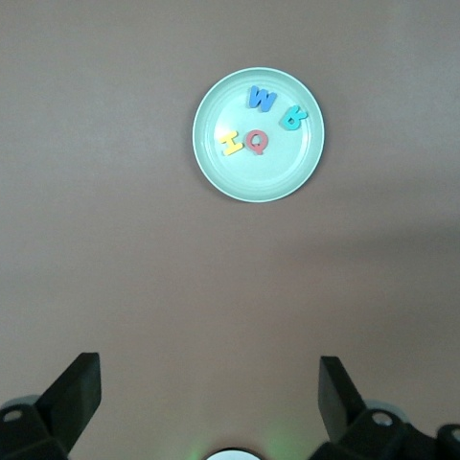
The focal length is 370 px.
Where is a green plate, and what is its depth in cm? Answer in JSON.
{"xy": [255, 176], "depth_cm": 59.5}
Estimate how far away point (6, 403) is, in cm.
70.9
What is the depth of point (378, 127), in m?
0.58
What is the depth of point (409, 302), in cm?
63.4
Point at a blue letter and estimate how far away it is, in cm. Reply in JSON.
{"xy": [260, 96], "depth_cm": 56.6}
